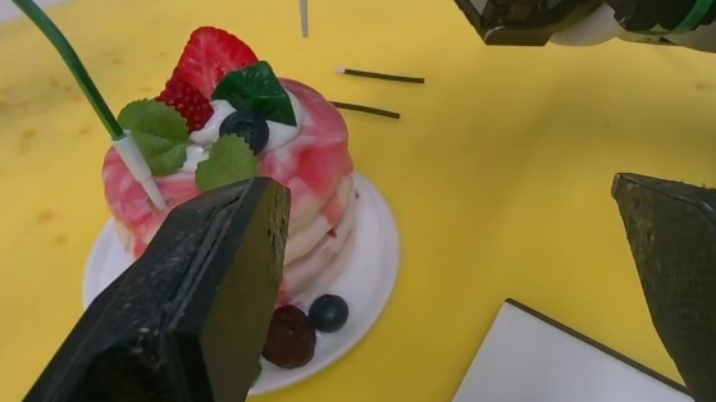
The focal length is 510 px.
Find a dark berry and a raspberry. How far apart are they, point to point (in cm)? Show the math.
Dark berry: pixel (327, 310), depth ≈ 17.6 cm
Raspberry: pixel (179, 95), depth ≈ 17.4 cm
Gap in the image plane ≈ 9.0 cm
Depth gap = 17.6 - 17.4 = 0.2 cm
Distance = √(gap in the image plane² + depth gap²) = √(9.0² + 0.2²) = 9.0 cm
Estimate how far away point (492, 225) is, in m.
0.240
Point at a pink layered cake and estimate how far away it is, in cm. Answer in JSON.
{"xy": [224, 122], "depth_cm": 17.5}
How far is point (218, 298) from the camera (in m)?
0.063
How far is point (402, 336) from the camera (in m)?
0.197
